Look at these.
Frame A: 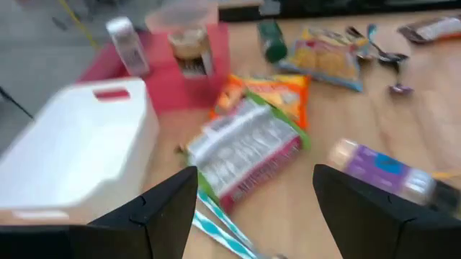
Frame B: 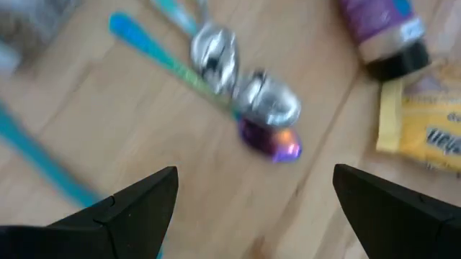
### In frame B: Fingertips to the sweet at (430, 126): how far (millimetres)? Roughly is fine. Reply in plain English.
Straight-line range from the fingertips to the sweet at (430, 126): 183 millimetres.

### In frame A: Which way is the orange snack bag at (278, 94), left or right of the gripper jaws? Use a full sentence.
Aligning the TCP with the orange snack bag at (278, 94) requires a shift to the right.

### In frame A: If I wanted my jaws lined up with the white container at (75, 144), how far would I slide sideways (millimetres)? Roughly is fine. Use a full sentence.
Lining my fingers up with the white container at (75, 144) takes a sideways move of 251 millimetres to the left.

